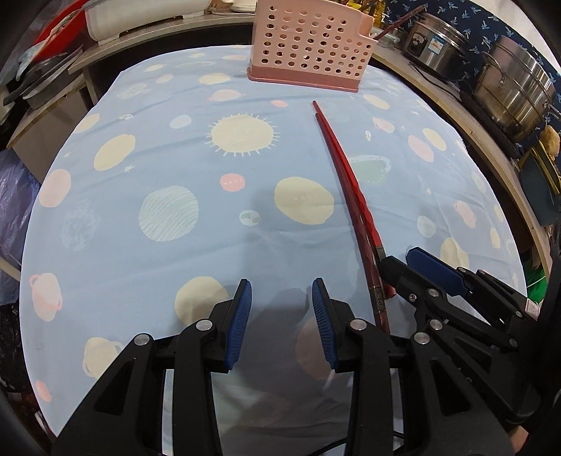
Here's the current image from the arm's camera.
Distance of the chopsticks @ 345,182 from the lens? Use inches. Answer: approx. 7.1 in
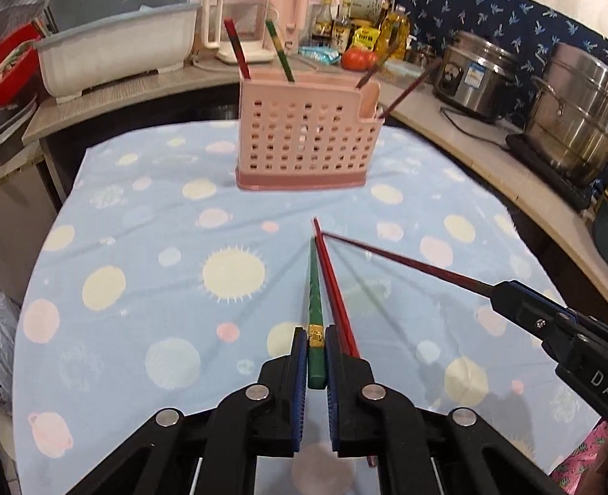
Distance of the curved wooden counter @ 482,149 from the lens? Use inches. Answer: approx. 22.4 in
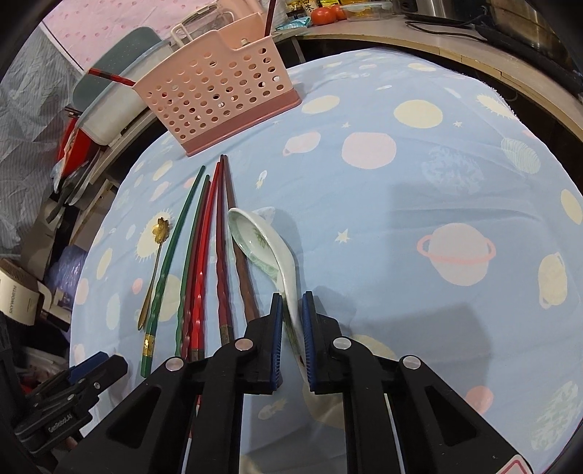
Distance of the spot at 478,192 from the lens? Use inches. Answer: approx. 4.6 in
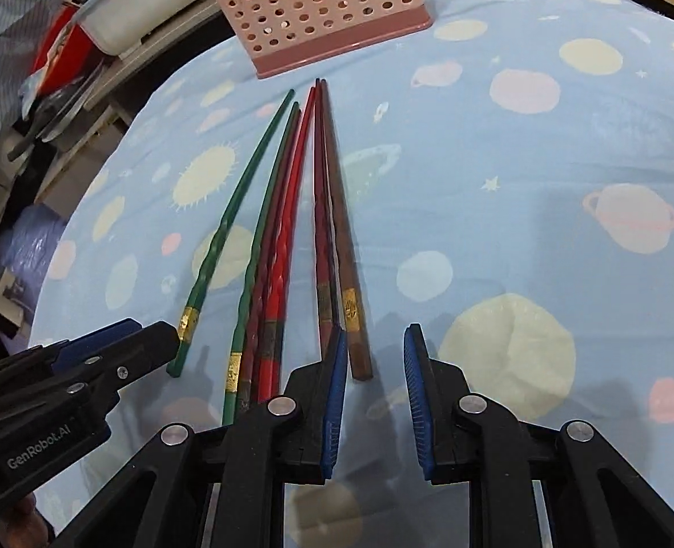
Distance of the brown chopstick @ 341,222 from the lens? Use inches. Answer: approx. 7.0 in
